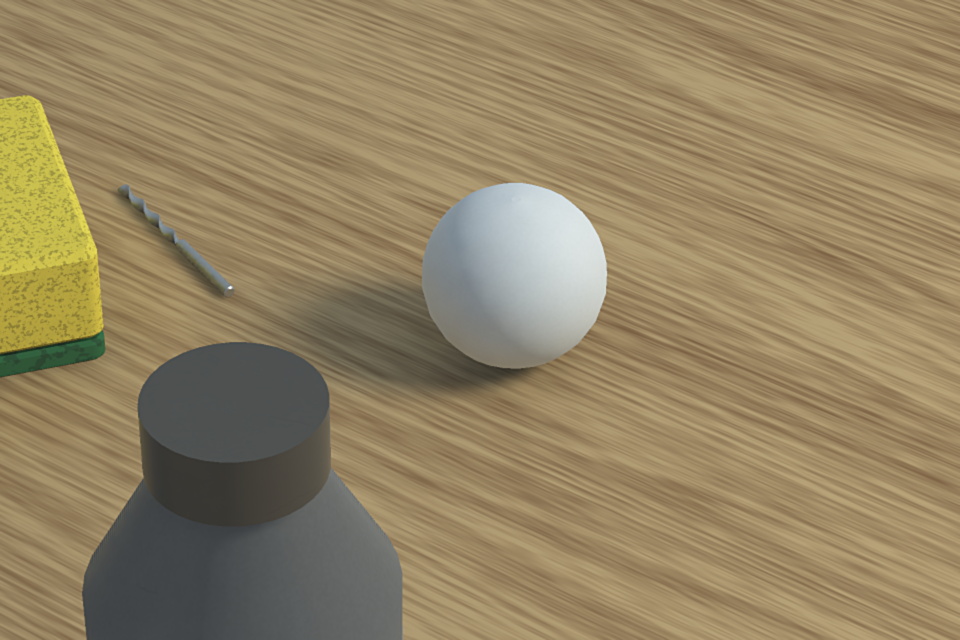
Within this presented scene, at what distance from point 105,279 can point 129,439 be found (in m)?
0.062

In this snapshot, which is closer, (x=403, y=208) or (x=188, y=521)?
(x=188, y=521)

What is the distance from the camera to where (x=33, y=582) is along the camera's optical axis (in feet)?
1.906

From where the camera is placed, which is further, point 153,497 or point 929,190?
point 929,190

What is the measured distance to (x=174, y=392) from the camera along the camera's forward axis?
0.431 meters

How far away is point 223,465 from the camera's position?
1.373 ft

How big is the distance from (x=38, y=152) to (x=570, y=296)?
135 mm

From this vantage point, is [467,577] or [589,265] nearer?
[467,577]

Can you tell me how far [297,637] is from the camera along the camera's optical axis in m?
0.433

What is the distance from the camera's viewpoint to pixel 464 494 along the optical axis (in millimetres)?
606

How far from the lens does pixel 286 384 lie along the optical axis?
17.06 inches

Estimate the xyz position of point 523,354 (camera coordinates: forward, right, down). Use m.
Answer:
(0.623, 0.010, 0.008)

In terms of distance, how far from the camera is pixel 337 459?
61.4 cm

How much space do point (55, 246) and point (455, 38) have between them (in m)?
0.173

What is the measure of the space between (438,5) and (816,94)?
0.365 ft

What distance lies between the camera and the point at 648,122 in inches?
28.58

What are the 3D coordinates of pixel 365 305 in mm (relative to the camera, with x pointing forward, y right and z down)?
(660, -28, -3)
